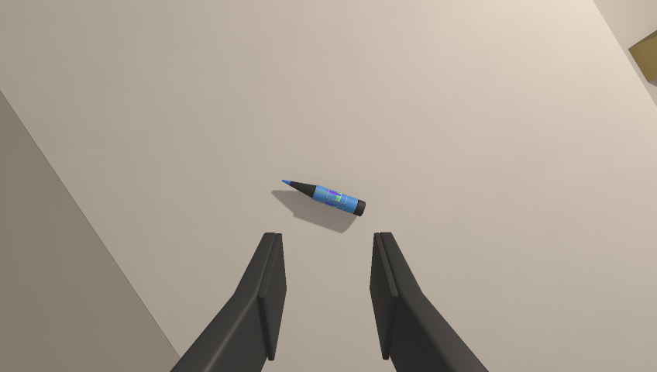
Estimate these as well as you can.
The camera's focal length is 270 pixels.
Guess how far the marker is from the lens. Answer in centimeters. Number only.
30.1
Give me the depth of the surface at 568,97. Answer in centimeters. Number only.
33.8
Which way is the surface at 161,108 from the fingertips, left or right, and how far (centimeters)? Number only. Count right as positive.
-19.1
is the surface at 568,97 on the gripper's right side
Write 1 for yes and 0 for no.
1
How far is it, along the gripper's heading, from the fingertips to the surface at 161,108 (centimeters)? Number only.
24.9
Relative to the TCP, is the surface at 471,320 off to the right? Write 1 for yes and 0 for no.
1
